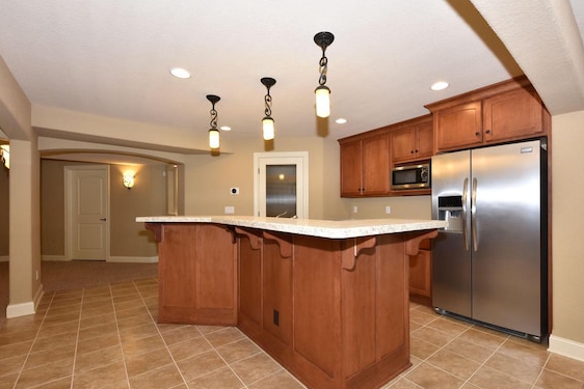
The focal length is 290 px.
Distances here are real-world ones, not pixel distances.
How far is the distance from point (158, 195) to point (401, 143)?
5242mm

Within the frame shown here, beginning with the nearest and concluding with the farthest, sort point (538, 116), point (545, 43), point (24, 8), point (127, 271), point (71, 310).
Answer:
point (545, 43) < point (24, 8) < point (538, 116) < point (71, 310) < point (127, 271)

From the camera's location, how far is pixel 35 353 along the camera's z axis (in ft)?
7.94

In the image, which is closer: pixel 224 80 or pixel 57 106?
pixel 224 80

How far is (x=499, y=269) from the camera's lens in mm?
2554

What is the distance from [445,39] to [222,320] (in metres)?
3.07

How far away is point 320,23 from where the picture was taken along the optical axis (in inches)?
71.7

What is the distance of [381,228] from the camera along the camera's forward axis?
1498mm

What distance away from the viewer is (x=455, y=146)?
299cm

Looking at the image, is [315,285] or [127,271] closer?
[315,285]

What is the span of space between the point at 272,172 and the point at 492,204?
3284mm

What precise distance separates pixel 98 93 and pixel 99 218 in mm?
4645

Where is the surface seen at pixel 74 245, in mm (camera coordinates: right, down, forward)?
(-4938, 1175, 6743)

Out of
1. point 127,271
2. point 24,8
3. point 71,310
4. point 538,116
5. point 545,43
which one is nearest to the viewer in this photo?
point 545,43

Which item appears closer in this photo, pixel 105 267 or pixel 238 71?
pixel 238 71

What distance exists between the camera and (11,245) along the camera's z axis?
3333 mm

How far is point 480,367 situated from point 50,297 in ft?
16.5

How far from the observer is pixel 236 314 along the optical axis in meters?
2.88

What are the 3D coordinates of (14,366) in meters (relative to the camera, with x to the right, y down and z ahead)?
(-2.08, 1.30, 2.21)

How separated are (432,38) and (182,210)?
4.50 metres

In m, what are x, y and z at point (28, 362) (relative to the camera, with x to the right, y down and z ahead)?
(-2.03, 1.30, 2.27)

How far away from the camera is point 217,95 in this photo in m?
3.08

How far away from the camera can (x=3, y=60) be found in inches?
94.0
